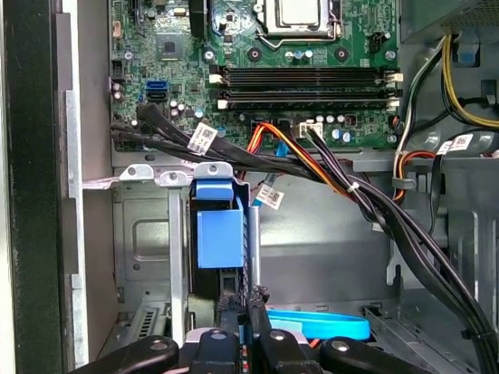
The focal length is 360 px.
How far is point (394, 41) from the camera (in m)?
0.31
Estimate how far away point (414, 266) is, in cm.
20.9
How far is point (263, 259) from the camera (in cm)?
32.2
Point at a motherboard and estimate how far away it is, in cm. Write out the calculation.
Pixel: (237, 40)
Edges: (110, 49), (397, 49)
Size in pixels = 397 − 110 = 287 px
Actual size ≈ 24.4 cm
Distance from the camera = focal length × actual size ÷ size in pixels = 360 × 24.4 ÷ 287 = 30.6 cm
